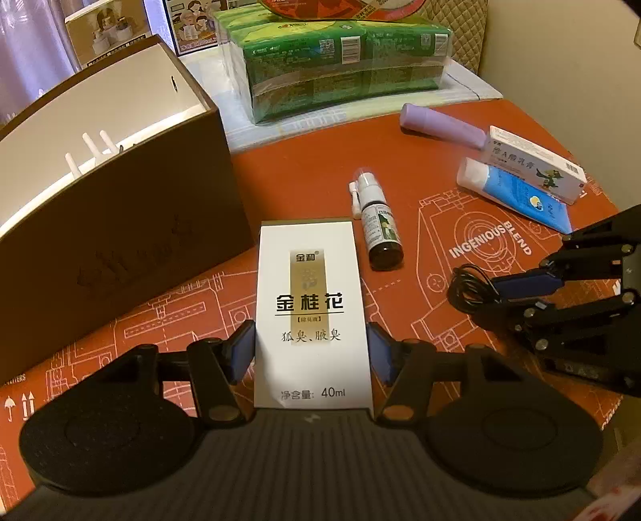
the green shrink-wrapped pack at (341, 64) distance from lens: 27 centimeters
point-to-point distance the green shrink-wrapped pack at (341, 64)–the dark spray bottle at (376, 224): 20 centimeters
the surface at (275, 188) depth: 26 centimeters
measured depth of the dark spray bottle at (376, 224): 20 centimeters
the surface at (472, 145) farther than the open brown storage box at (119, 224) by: 14 centimeters
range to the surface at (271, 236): 18 centimeters
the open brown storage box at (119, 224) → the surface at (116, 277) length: 5 centimeters
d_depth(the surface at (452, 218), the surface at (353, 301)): 8 centimeters
